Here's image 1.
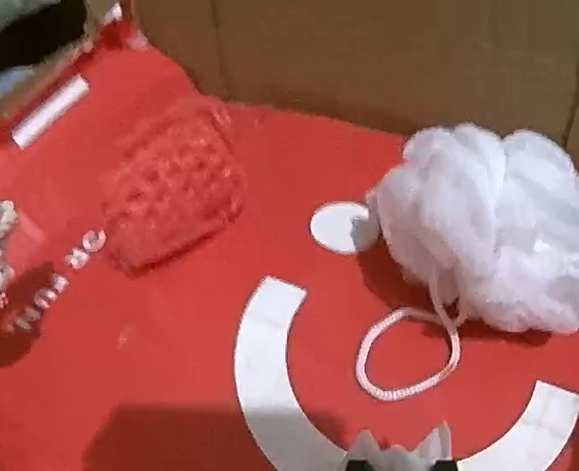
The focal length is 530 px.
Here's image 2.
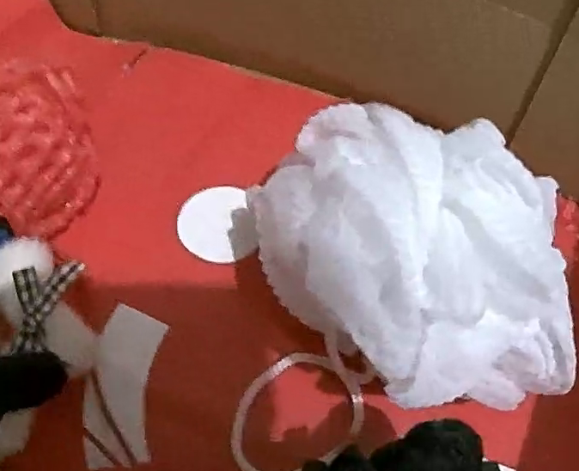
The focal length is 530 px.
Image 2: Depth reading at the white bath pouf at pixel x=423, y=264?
Approximately 0.106 metres.
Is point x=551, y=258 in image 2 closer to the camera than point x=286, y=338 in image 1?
Yes.
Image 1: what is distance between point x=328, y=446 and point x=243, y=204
Approximately 0.130 metres.
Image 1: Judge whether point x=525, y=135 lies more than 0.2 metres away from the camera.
No.
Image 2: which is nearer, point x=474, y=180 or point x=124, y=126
Point x=474, y=180.
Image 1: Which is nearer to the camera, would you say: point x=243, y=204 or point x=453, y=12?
Point x=453, y=12.
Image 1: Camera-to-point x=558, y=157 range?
Approximately 0.158 metres.
